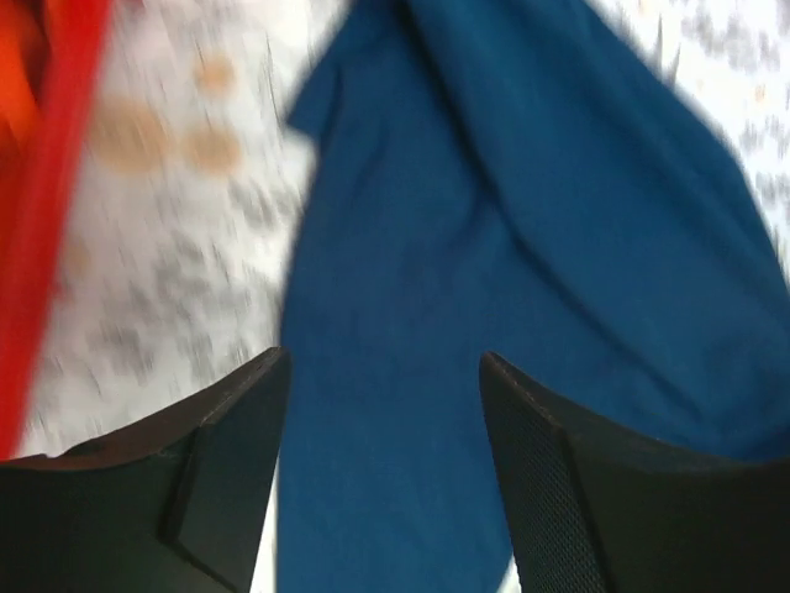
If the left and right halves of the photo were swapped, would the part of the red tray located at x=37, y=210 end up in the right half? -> yes
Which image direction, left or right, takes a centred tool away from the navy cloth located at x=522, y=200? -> left
